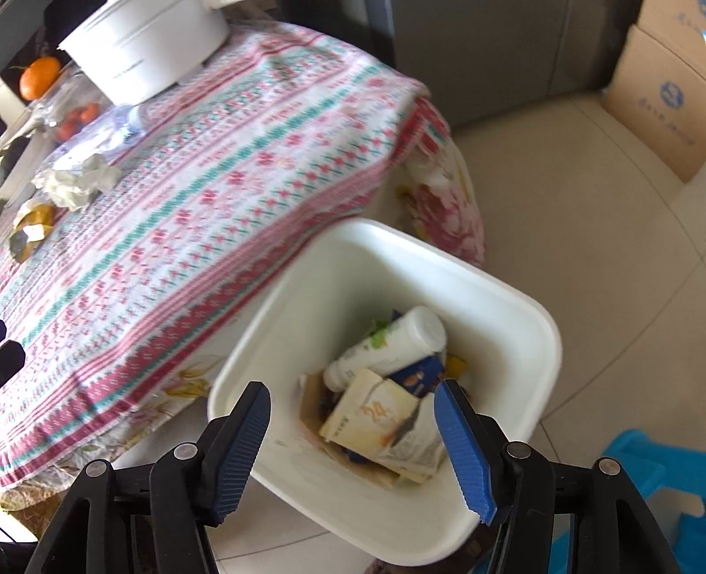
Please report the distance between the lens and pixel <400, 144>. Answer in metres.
0.218

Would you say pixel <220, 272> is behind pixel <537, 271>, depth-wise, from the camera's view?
no

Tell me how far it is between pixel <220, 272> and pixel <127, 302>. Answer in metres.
0.092

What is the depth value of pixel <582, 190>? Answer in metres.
0.502

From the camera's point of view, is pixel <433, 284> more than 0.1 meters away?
yes

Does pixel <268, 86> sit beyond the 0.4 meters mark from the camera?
no

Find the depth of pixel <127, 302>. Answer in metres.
0.205

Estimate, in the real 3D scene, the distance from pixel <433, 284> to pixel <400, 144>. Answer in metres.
0.117

